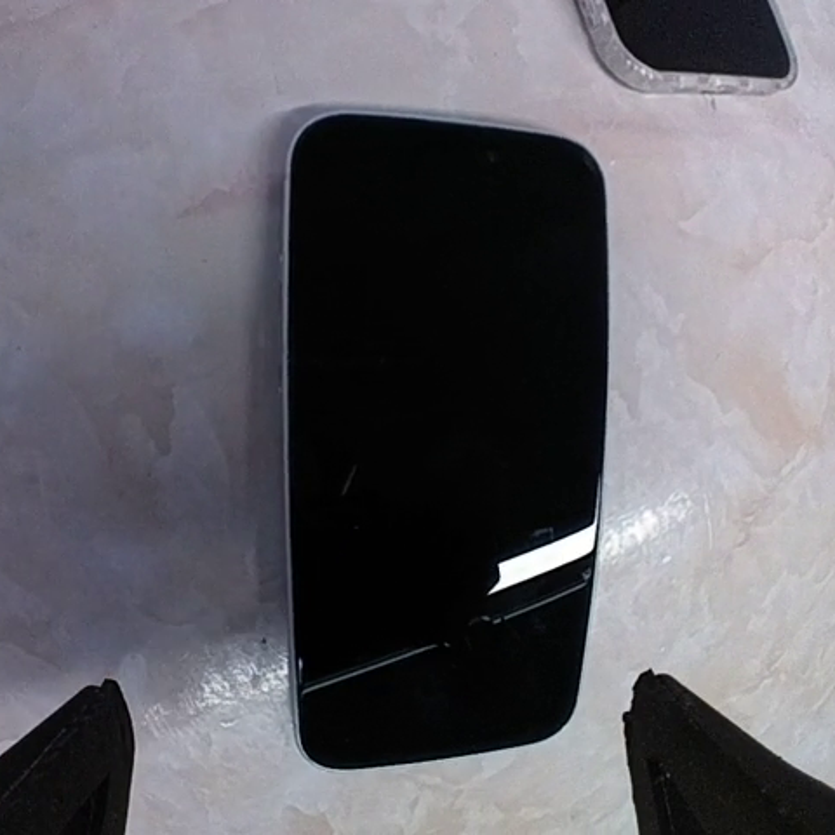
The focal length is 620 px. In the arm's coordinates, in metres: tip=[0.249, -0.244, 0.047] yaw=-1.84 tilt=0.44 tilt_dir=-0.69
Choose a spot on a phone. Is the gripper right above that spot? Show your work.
Phone: at (446, 369)
Spot straight below the gripper: (345, 642)
Error right in the image ≈ 0.022 m
Error up in the image ≈ 0.059 m
Image right, in the arm's axes = (cos(yaw), sin(yaw)) = (cos(-1.84), sin(-1.84)) = (-0.266, -0.964)
Image up, in the arm's axes = (-sin(yaw), cos(yaw)) = (0.964, -0.266)
Move = error right × image right + error up × image up = 0.022 × (-0.266, -0.964) + 0.059 × (0.964, -0.266) = (0.051, -0.037) m
Goal = tip + move = (0.249, -0.244) + (0.051, -0.037) = (0.300, -0.281) m
Distance to move = √(0.051² + (-0.037)²) = 0.063 m
Lined up (within 0.02 m)? 0.063 ≥ 0.02, so no
